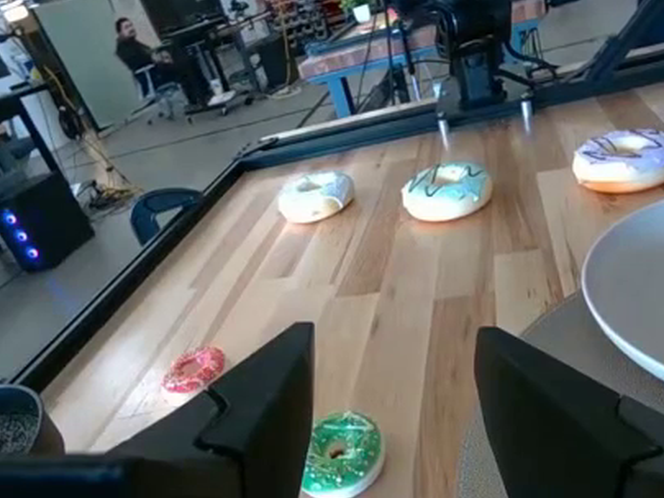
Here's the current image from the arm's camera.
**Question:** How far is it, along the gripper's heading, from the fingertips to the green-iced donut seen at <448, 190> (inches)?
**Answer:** 15.1 inches.

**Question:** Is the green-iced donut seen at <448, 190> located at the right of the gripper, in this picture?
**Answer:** Yes.

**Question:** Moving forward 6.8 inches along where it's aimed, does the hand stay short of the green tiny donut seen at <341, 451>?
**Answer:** No.

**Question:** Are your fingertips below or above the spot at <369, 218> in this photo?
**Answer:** Below.

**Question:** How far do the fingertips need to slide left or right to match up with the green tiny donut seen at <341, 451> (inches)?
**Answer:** Left: 0.7 inches.

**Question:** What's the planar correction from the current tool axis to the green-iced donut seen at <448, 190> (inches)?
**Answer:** Right: 2.8 inches, down: 2.0 inches.

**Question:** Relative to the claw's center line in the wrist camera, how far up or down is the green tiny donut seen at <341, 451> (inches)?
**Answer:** Down: 5.0 inches.

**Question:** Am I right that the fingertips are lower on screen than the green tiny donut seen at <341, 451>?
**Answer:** No.

